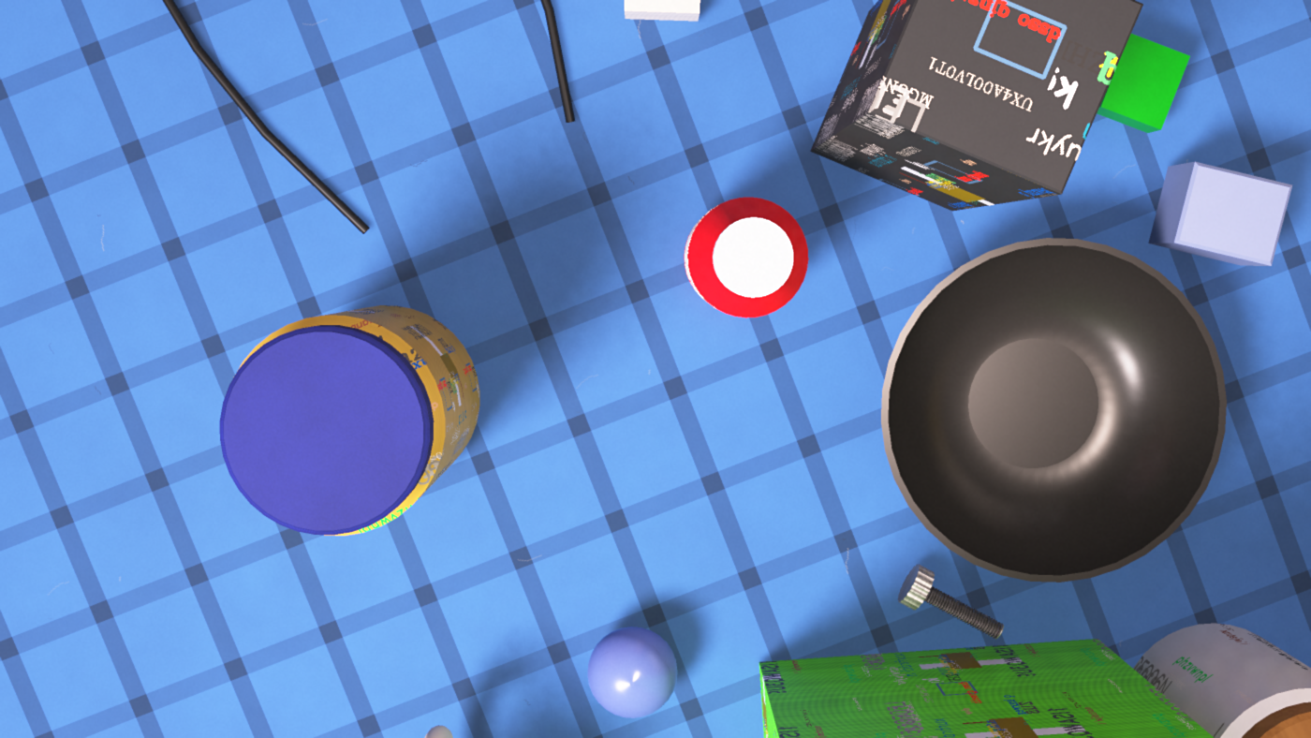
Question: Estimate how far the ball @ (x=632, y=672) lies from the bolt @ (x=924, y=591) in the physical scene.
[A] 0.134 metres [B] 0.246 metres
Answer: [A] 0.134 metres

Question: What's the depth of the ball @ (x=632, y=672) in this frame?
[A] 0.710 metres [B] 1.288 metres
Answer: [A] 0.710 metres

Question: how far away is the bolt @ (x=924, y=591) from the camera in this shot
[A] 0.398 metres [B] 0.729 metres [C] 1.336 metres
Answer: [B] 0.729 metres

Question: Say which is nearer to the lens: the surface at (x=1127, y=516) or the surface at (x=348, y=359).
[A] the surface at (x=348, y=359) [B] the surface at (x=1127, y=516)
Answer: [A] the surface at (x=348, y=359)

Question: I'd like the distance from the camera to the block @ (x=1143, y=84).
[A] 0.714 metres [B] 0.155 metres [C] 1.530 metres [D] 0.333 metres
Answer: [A] 0.714 metres

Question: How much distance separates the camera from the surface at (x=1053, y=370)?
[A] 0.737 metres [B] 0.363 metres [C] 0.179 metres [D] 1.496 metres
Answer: [A] 0.737 metres

